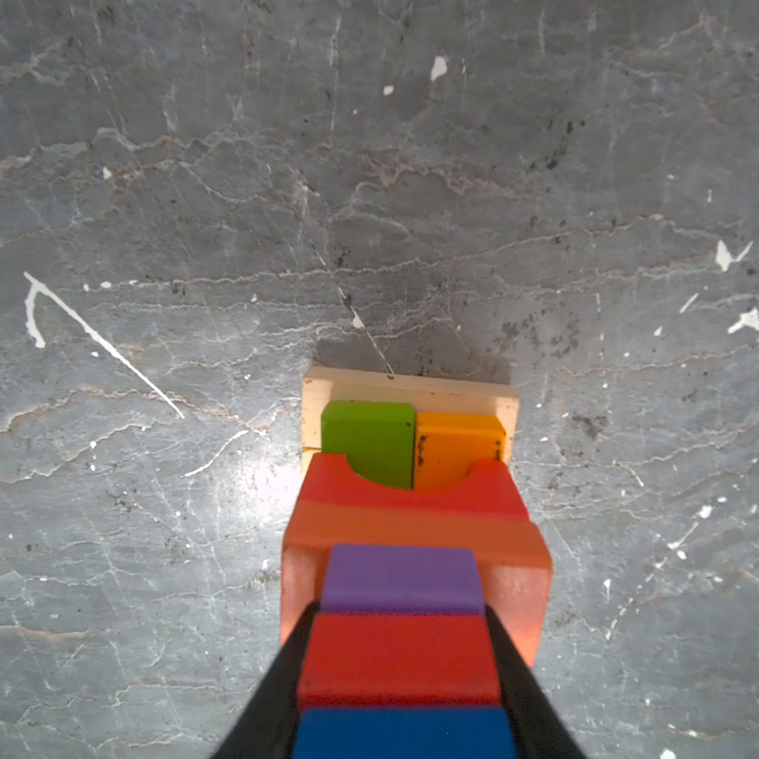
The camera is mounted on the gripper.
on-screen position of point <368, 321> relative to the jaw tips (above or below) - above
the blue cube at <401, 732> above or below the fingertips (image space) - below
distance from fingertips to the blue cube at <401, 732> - 3.4 cm
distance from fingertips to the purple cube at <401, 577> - 1.9 cm
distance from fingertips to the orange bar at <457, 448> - 5.4 cm
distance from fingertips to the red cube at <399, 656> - 2.6 cm
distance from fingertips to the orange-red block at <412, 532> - 1.9 cm
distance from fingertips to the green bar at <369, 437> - 5.2 cm
